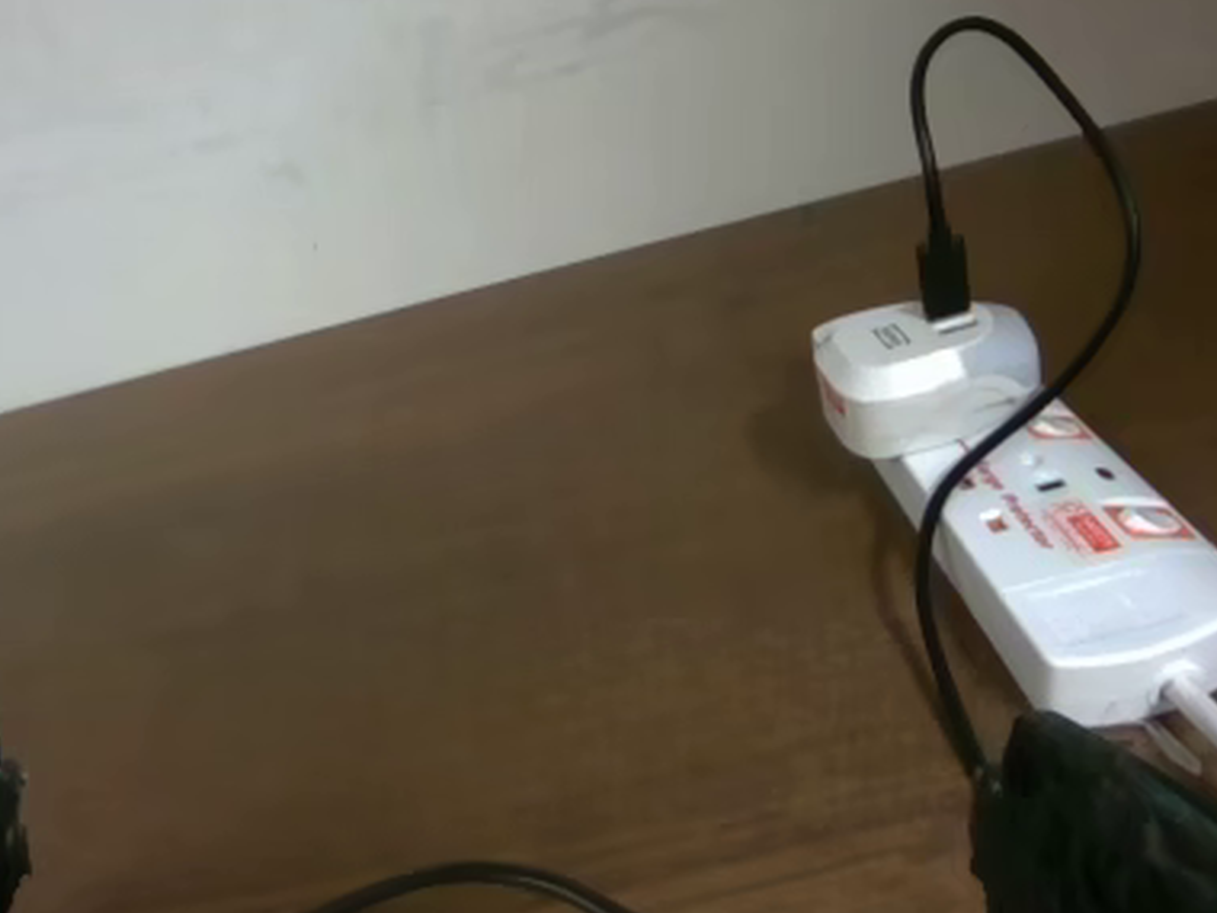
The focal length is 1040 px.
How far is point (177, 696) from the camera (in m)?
0.377
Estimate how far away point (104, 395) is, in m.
0.631
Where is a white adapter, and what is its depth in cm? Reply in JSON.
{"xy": [923, 386], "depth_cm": 34.4}
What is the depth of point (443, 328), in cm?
59.6
